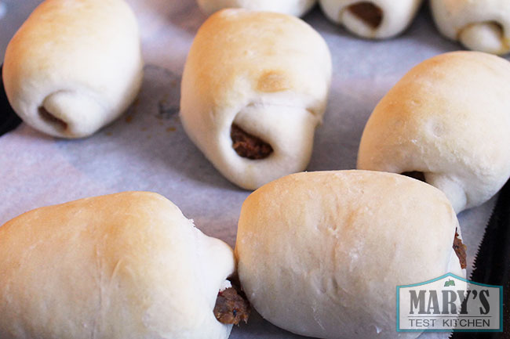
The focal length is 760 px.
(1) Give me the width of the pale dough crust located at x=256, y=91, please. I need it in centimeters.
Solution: It's about 5.9 cm across.
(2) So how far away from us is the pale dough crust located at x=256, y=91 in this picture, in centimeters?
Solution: Approximately 30.1 cm.
